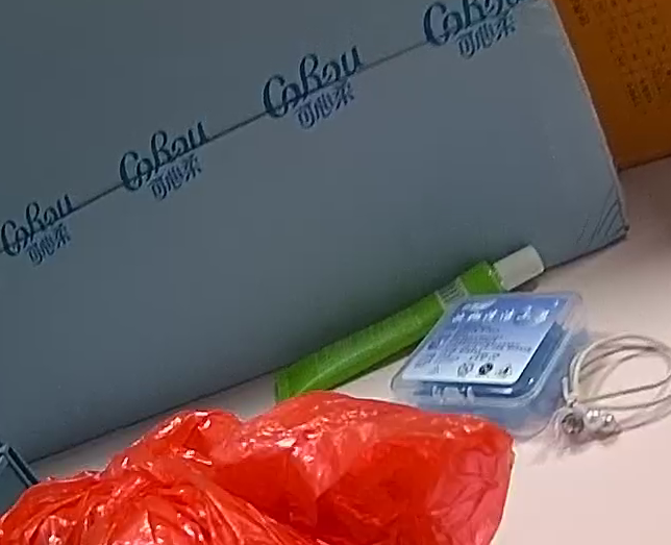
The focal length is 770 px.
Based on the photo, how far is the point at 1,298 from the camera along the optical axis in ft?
1.422

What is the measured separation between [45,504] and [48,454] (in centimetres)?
37.7

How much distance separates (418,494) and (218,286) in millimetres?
326

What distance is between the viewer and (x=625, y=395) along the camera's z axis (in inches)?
11.53

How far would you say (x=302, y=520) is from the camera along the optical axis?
0.357 ft

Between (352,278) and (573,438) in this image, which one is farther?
(352,278)

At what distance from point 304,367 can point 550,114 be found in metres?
0.187

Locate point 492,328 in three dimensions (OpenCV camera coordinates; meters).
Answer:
(0.068, 0.023, 0.333)

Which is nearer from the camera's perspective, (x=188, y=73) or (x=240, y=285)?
(x=188, y=73)

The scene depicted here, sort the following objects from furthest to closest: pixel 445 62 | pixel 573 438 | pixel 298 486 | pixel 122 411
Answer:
pixel 122 411, pixel 445 62, pixel 573 438, pixel 298 486

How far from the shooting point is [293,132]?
38.7 centimetres

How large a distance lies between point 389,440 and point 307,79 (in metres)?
0.292

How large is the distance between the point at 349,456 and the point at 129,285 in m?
0.337

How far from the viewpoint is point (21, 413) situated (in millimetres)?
468

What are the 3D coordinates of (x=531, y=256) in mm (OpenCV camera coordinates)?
(102, -10, 397)

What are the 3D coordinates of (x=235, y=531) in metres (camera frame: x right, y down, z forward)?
(-0.014, 0.037, 0.107)

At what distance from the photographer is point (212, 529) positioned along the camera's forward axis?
0.353ft

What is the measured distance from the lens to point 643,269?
371mm

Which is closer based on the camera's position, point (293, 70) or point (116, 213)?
point (293, 70)

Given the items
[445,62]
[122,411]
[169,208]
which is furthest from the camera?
[122,411]

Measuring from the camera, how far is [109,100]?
0.385m

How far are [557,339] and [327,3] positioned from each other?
0.189 metres

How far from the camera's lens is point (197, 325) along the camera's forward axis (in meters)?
0.434
